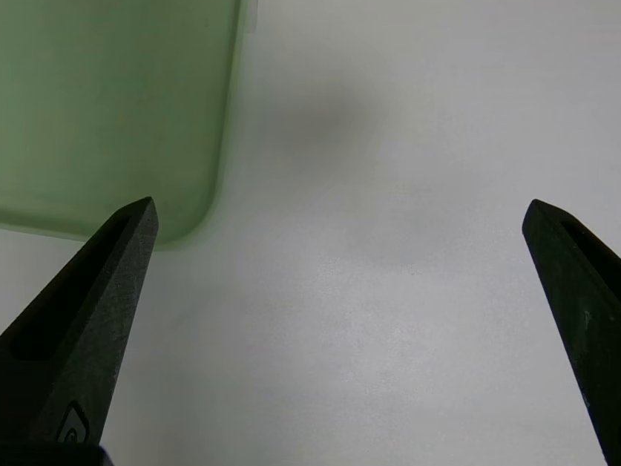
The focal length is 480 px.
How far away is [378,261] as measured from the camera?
246 mm

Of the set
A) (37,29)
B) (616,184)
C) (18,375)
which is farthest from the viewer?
(616,184)

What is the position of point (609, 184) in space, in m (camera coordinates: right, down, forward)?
(0.152, -0.025, 0.247)

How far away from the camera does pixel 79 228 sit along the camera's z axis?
236 mm

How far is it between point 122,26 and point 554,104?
213mm

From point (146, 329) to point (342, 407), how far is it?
0.111 meters

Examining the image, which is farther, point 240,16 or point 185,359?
point 185,359

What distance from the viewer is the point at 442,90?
237 mm

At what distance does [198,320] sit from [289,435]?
0.260 ft

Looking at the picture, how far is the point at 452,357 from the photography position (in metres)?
0.255

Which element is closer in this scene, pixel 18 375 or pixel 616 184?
pixel 18 375

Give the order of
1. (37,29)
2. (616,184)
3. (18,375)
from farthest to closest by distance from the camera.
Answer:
(616,184) → (37,29) → (18,375)

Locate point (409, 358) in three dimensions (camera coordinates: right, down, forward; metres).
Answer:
(0.052, 0.066, 0.254)

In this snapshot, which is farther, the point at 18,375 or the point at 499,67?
the point at 499,67

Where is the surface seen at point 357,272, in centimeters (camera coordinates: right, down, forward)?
(2.4, 2.0, 24.7)

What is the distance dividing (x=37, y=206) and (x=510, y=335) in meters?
0.251

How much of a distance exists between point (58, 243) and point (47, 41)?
0.097m

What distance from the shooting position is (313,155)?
0.238m

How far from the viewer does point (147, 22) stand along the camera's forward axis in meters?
0.225

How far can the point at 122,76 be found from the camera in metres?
0.228

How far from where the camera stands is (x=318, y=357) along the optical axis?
0.825ft

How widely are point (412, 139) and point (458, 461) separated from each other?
0.575ft

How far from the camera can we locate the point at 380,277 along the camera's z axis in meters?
0.248
